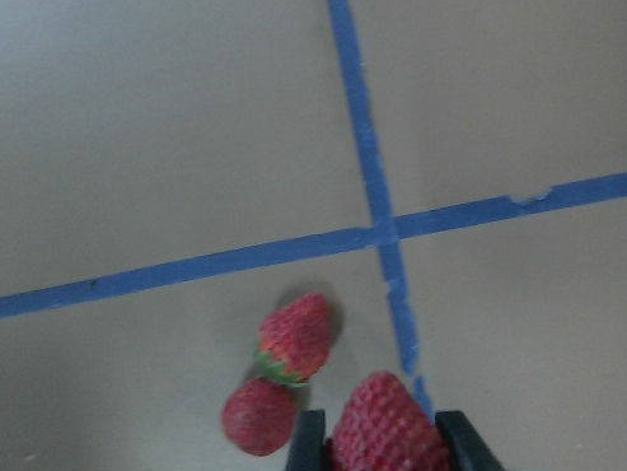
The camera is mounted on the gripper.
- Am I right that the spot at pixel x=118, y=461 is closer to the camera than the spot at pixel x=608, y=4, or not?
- nope
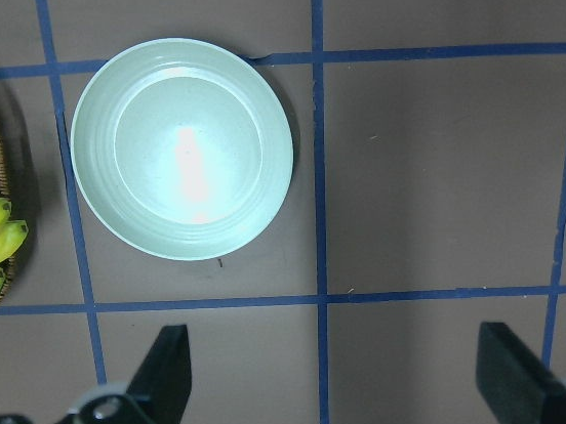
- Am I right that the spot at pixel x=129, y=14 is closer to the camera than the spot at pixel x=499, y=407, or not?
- nope
